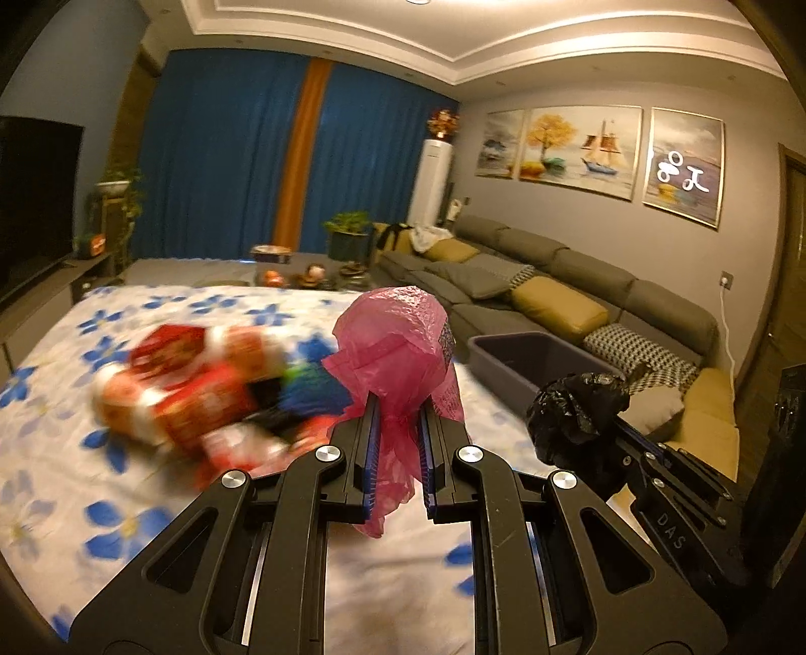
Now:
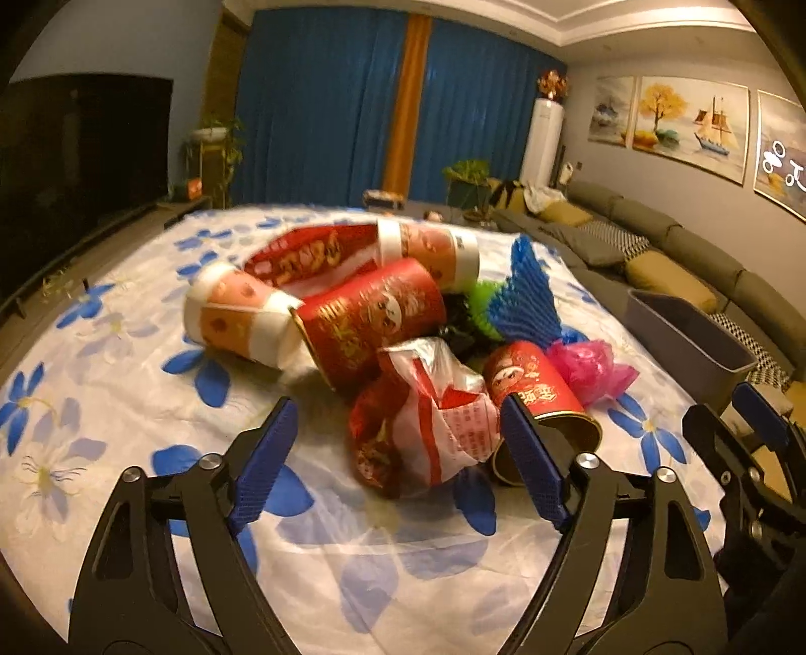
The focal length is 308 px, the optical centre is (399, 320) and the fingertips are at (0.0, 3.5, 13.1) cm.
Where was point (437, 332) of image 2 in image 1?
[247, 417]
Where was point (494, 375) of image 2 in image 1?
[294, 444]
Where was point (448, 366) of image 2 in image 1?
[251, 443]
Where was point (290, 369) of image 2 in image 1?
[163, 444]
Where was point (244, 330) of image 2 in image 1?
[128, 420]
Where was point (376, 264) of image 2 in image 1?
[207, 367]
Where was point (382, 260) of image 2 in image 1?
[212, 363]
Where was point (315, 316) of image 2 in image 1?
[164, 413]
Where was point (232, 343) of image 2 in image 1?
[124, 427]
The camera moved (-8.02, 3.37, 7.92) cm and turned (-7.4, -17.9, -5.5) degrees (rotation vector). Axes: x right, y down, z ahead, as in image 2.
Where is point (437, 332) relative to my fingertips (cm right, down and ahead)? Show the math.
In image 1: (247, 417)
Lens distortion: too large to triangulate
Estimated depth: about 19.9 cm
Right of the camera = (x - centre x) * depth / focal length = (437 - 399) * 19.9 / 308 = 2.5 cm
Down from the camera = (y - centre y) * depth / focal length = (332 - 320) * 19.9 / 308 = 0.8 cm
From the fingertips = (right, down, depth) - fingertips = (2.5, 0.8, 19.9) - (0.0, 3.5, 13.1) = (2.5, -2.7, 6.8) cm
If I closed now, would that point be between the fingertips? no
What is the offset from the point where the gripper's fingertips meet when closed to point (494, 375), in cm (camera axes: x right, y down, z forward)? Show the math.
In image 1: (294, 444)
Lens distortion: too large to triangulate
Estimated depth: about 18.6 cm
Right of the camera: about 6.0 cm
Down from the camera: about 3.5 cm
From the fingertips = (right, down, depth) - fingertips = (6.0, 3.5, 18.6) - (0.0, 3.5, 13.1) = (6.0, 0.0, 5.5) cm
If I closed now, would that point be between the fingertips? no
